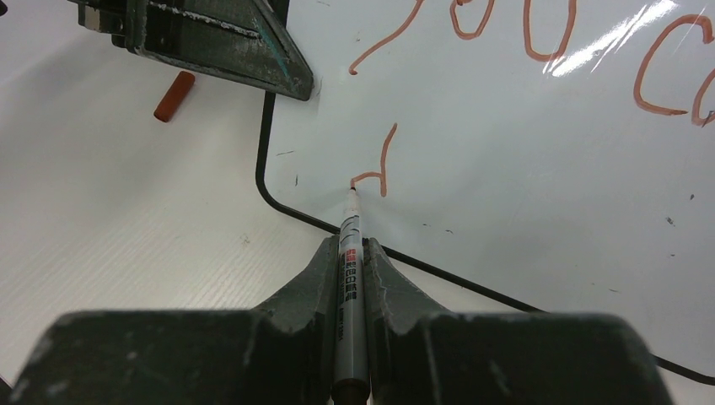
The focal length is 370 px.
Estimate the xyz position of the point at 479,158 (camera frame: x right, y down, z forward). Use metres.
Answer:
(0.061, -0.022, 0.179)

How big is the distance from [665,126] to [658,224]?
0.154ft

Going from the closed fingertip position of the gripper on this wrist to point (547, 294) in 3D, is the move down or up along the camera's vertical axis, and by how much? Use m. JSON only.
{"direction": "down", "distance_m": 0.034}

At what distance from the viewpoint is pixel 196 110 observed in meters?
0.278

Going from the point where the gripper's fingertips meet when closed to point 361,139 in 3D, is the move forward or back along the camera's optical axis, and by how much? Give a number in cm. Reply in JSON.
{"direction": "forward", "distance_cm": 4.3}

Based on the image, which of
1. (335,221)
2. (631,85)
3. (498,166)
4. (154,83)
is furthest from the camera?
(154,83)

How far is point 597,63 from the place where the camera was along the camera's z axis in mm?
147

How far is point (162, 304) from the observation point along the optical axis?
0.227 meters

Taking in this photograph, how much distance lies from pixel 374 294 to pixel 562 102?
127 mm

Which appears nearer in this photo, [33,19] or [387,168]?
[387,168]

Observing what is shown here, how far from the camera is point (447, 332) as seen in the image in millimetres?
35

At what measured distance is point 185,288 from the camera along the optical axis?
0.762ft

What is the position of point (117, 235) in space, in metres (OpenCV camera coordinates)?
(-0.159, 0.021, 0.241)

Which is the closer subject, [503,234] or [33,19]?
[503,234]

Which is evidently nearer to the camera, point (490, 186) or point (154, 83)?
point (490, 186)

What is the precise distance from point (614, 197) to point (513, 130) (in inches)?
2.25

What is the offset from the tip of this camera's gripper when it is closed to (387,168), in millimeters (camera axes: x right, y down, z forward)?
(19, -36, 46)

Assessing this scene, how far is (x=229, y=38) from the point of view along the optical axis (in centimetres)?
17.5

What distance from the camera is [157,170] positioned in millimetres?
259

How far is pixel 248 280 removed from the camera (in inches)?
9.30

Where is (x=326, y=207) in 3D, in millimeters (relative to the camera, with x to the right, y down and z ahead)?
(-17, 2, 221)

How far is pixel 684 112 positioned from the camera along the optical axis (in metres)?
0.146

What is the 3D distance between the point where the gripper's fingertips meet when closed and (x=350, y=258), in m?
0.018

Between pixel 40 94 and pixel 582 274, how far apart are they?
38.8cm

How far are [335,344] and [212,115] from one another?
23.7cm

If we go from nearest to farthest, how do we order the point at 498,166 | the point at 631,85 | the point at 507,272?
the point at 631,85 < the point at 498,166 < the point at 507,272

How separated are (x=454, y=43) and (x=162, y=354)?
16.4cm
